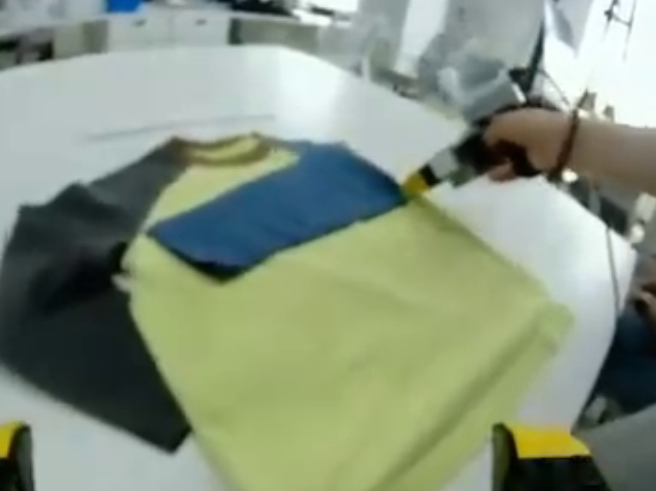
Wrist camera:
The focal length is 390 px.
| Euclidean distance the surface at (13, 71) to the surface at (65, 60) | 14cm |
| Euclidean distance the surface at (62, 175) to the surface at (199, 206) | 17cm |
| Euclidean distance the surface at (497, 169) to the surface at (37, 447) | 45cm |
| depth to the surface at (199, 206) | 34cm |
